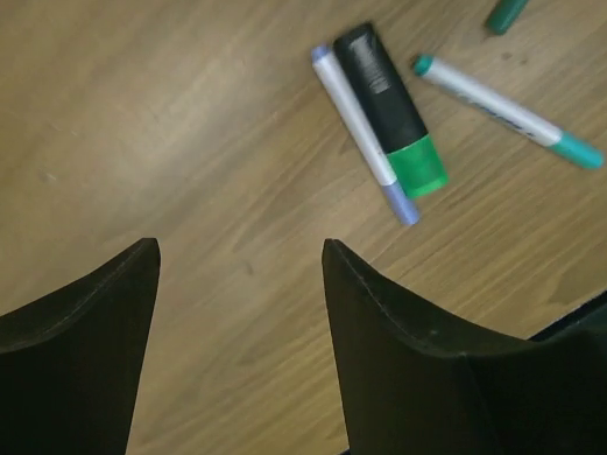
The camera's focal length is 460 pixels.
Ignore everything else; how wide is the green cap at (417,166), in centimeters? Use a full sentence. The green cap at (417,166) is approximately 2.6 cm in width.
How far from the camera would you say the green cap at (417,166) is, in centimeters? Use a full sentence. Relative to the camera, the green cap at (417,166) sits at a depth of 26.9 cm.
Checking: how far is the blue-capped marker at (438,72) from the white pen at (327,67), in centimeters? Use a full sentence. The estimated distance from the white pen at (327,67) to the blue-capped marker at (438,72) is 6.3 cm.
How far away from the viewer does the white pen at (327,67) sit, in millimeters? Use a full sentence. Measured from the camera, the white pen at (327,67) is 267 mm away.
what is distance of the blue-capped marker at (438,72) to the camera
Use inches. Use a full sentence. Along the camera's viewing axis, the blue-capped marker at (438,72) is 10.2 in out.
